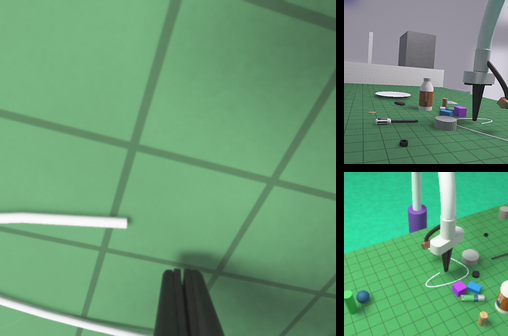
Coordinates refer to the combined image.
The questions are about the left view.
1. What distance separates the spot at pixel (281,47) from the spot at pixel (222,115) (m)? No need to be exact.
Just about 0.02 meters.
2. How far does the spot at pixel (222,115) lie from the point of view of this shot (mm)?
It's roughly 77 millimeters from the lens.
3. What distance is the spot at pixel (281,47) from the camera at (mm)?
Maybe 69 millimeters.
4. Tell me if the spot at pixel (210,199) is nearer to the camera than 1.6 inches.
No.
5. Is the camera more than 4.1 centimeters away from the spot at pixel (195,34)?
Yes.
